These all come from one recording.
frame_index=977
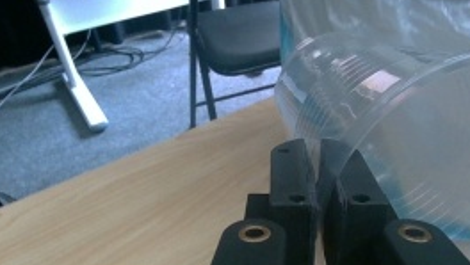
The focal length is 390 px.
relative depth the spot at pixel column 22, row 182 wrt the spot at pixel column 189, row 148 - 2.9 feet
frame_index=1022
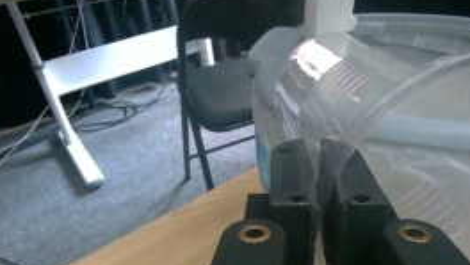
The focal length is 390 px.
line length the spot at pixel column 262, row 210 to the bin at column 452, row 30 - 0.9 feet
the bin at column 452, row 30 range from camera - 1.0 feet
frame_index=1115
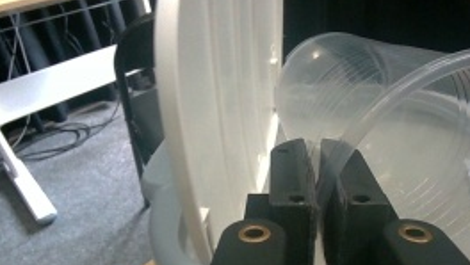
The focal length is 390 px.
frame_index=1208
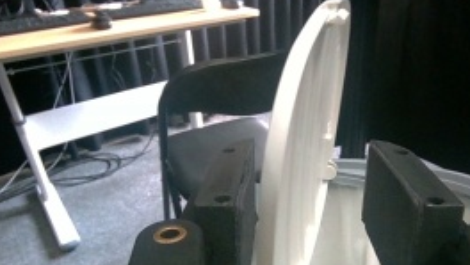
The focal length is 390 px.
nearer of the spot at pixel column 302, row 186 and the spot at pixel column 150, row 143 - the spot at pixel column 302, row 186
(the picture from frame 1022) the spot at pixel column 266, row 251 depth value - 0.2 feet
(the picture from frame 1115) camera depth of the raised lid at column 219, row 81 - 0.5 feet
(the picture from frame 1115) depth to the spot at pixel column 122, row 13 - 6.2 feet
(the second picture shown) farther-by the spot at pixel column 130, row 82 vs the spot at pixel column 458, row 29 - 6.3 feet
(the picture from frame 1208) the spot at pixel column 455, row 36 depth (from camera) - 4.1 feet
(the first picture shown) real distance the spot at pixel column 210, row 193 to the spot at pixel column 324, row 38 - 0.8 feet
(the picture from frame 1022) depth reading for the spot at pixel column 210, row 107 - 3.6 feet
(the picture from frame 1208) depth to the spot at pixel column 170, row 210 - 3.8 feet
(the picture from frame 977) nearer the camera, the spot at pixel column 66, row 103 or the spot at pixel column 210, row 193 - the spot at pixel column 210, row 193
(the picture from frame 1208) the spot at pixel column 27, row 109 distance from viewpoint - 5.9 feet
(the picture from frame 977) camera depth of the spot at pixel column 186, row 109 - 5.3 feet
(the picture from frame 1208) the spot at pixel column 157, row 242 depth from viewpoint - 0.2 feet
